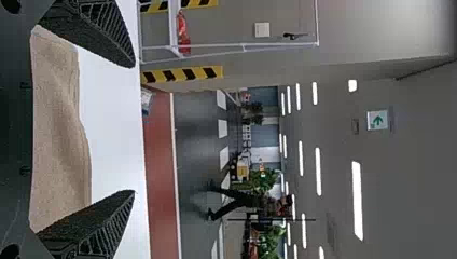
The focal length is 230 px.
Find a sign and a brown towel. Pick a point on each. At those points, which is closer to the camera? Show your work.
Sign: at (376, 116), depth ~ 277.9 cm
Brown towel: at (60, 186), depth ~ 30.5 cm
Comparison: 30.5 < 277.9
Closer: brown towel
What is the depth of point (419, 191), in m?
2.36
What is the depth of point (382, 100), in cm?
298.2
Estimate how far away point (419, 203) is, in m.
2.37
